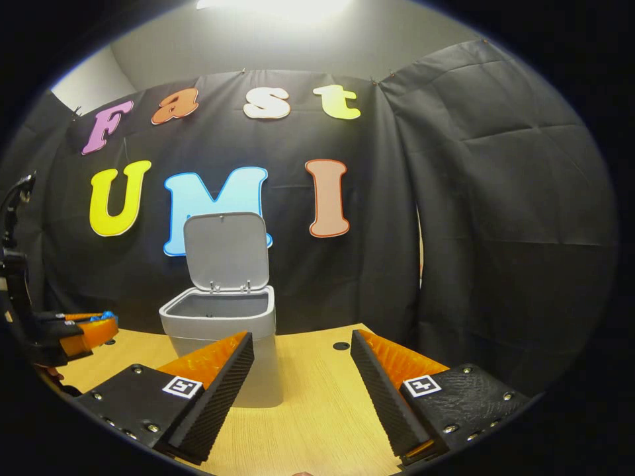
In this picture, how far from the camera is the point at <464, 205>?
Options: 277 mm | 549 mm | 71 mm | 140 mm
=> 549 mm
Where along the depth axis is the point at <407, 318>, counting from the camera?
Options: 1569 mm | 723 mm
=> 723 mm
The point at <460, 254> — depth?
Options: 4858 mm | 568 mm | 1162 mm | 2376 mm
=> 568 mm
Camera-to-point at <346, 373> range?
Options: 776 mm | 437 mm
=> 437 mm
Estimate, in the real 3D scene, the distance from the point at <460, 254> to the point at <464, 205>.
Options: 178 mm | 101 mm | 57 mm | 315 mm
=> 178 mm
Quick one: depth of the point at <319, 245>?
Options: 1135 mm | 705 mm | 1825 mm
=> 705 mm
